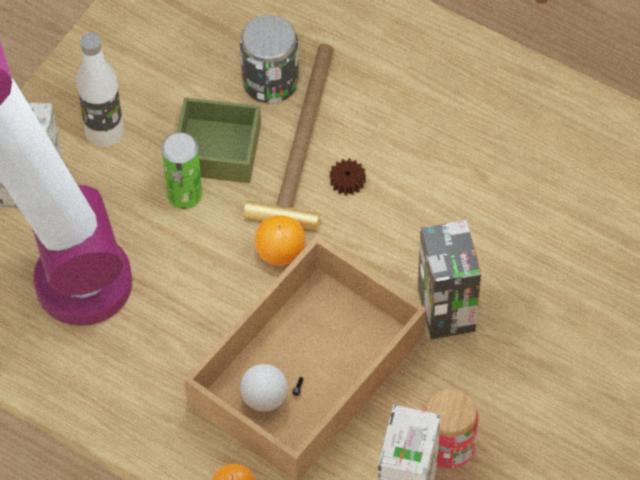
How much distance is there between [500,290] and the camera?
132.89 inches

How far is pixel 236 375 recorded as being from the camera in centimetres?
330.2

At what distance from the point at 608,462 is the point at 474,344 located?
0.263 meters

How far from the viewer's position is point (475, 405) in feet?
10.344

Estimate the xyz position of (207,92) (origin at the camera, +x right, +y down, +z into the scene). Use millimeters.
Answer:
(-175, -229, 3566)

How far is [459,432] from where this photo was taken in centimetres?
313.2

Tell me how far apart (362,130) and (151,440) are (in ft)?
2.001

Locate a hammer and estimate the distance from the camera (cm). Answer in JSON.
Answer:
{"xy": [298, 151], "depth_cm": 347.7}

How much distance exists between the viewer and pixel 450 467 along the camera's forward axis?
10.547ft

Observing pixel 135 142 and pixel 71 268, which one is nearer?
pixel 71 268

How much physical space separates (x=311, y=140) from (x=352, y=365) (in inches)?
15.66

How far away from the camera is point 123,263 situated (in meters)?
3.364

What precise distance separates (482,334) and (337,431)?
0.268m

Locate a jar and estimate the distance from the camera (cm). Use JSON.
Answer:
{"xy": [455, 427], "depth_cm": 313.4}

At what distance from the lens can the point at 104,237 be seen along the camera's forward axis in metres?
3.236

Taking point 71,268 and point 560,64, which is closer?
point 71,268

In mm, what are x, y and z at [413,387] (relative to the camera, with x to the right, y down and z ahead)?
(134, 211, 3292)

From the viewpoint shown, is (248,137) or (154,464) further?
(248,137)

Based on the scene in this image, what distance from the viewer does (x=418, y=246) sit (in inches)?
134.50
